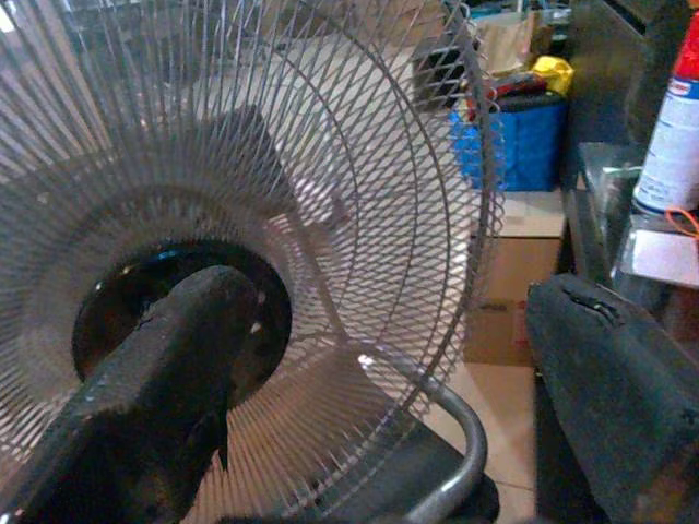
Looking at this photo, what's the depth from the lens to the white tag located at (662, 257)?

The range from the camera to the white tag located at (662, 257) is 0.437 metres.

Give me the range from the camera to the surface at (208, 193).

The surface at (208, 193) has a depth from the camera of 0.199 metres.

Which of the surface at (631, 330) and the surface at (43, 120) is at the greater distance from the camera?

Depth comparison of the surface at (631, 330) and the surface at (43, 120): the farther is the surface at (43, 120).

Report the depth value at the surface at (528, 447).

The surface at (528, 447) sits 0.860 metres from the camera.

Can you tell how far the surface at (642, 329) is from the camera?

In camera coordinates, the surface at (642, 329) has a depth of 0.071 metres.

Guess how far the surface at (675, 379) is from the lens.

Along the camera's viewing axis, the surface at (675, 379) is 0.061 metres out.

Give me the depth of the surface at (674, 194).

The range from the camera to the surface at (674, 194) is 0.474 metres.

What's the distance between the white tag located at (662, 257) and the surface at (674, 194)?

Between the white tag located at (662, 257) and the surface at (674, 194), the distance is 0.086 metres.

